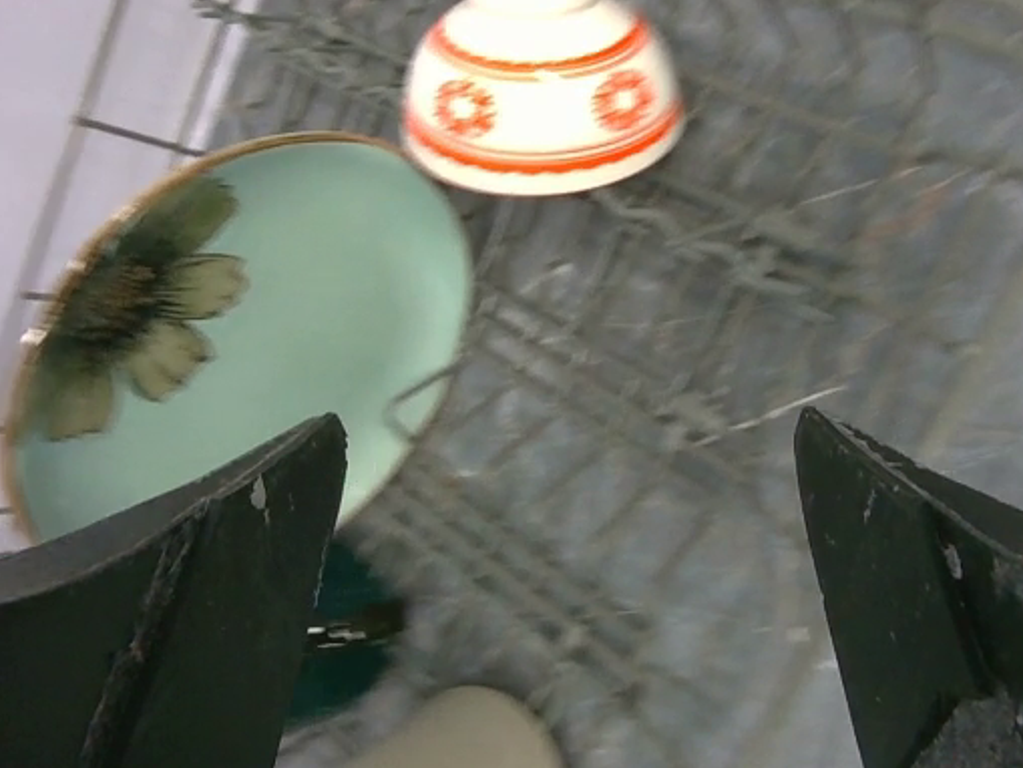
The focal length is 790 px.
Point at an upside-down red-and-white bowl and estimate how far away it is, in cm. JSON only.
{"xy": [541, 73], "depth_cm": 27.1}
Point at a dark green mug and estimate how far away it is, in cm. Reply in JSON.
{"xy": [336, 622], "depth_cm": 35.6}
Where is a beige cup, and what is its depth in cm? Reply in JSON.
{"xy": [437, 752], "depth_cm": 31.4}
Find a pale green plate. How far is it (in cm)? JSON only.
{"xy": [246, 330], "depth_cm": 29.9}
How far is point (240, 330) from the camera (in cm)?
29.7
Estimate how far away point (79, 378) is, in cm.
25.0
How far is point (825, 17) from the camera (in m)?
0.323
